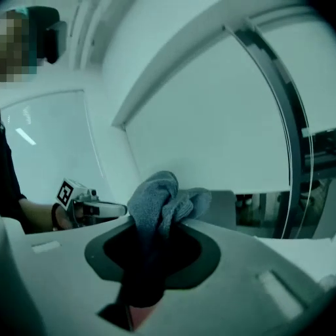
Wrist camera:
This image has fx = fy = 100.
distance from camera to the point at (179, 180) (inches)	29.4
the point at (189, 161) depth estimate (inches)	25.3
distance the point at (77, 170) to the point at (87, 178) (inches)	5.1
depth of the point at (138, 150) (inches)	40.1
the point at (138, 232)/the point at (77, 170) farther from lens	point at (77, 170)
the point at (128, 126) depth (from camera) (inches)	40.2
